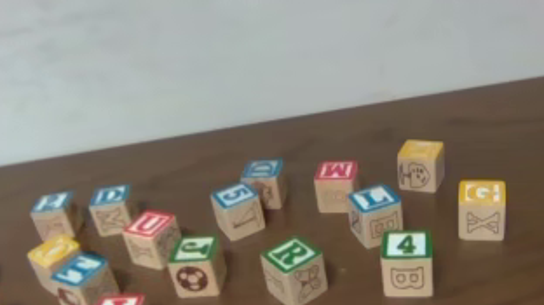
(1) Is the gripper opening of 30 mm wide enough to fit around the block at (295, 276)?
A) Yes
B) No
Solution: B
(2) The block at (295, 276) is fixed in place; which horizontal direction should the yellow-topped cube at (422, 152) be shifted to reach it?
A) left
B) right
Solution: A
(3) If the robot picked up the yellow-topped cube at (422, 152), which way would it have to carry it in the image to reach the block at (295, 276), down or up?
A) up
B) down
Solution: B
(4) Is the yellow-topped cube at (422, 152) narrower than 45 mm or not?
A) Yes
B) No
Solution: A
